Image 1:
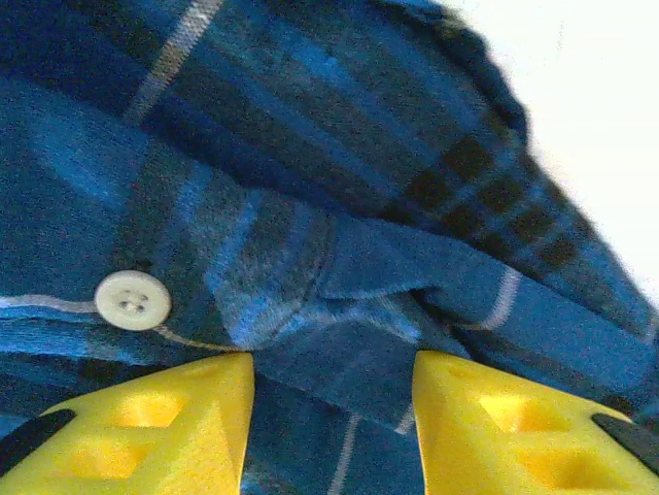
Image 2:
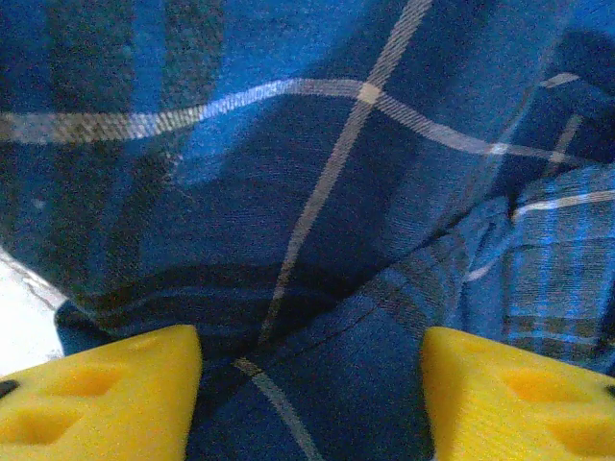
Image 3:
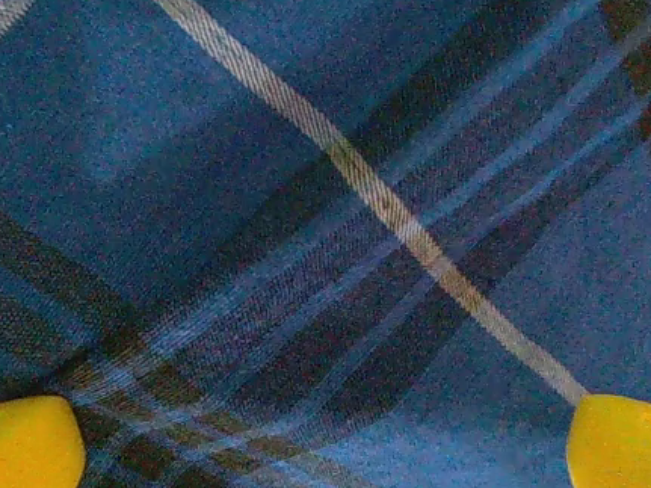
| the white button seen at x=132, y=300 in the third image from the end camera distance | 0.071 meters |
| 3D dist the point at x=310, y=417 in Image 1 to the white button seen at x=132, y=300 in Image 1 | 0.052 meters |
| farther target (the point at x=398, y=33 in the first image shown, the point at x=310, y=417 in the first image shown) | The point at x=310, y=417 in the first image shown |
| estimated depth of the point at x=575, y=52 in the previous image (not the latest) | 0.130 meters |
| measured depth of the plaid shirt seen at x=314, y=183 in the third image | 0.089 meters |
